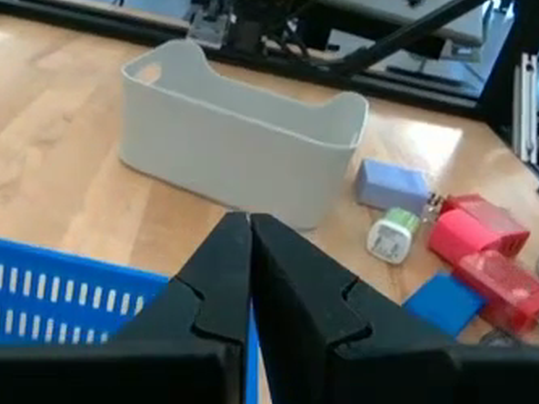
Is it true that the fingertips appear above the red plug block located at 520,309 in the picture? Yes.
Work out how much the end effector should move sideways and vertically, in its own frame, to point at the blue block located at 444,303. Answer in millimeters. Right 156 millimeters, down 170 millimeters.
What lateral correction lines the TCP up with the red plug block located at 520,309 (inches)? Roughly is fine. Right 8 inches.
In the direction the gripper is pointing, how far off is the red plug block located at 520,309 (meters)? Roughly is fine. 0.19 meters.
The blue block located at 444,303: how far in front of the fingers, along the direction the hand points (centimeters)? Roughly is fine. 20 centimeters.
